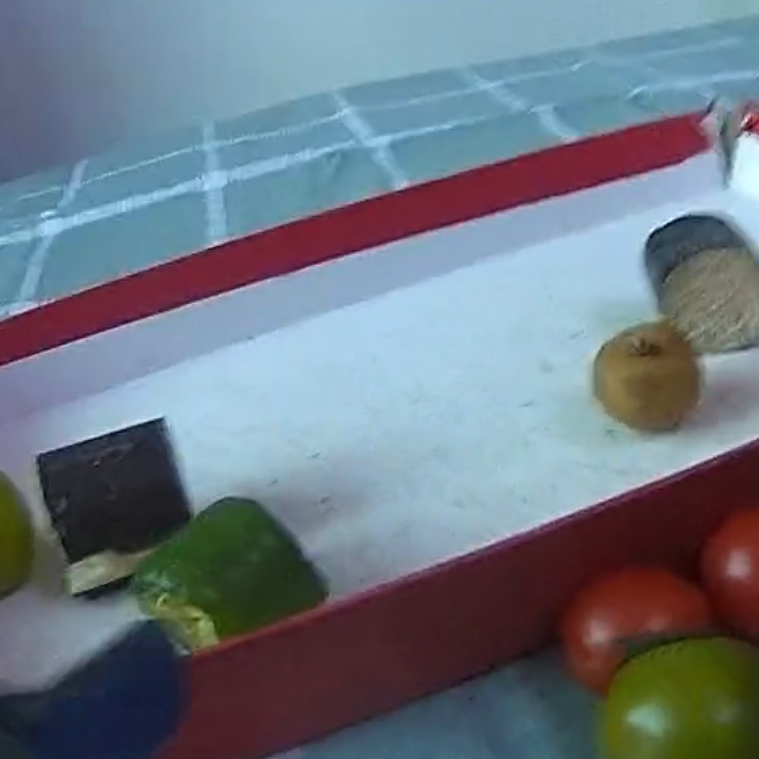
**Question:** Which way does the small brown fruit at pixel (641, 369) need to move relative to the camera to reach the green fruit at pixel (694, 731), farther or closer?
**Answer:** closer

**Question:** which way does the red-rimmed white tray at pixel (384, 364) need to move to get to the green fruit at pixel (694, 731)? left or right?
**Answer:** right

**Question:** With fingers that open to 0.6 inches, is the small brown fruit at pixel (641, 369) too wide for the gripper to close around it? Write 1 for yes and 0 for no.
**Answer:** 1

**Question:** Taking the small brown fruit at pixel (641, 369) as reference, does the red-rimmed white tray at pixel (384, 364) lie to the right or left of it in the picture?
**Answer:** left

